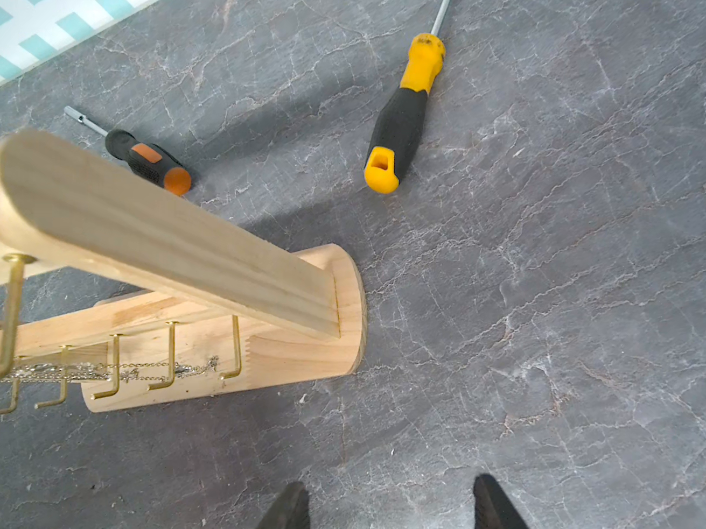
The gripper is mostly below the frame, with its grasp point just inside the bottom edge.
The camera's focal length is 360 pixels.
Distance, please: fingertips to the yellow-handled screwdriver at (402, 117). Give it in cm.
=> 23.3
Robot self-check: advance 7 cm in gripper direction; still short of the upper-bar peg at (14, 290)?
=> No.
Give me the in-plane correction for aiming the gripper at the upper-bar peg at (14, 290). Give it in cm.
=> 10.9 left, 4.5 up
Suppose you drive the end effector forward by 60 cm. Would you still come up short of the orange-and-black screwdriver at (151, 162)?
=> No.
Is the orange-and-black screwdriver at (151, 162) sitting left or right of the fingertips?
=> left
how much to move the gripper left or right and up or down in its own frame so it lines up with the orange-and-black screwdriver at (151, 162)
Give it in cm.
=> 20.2 left, 5.3 up
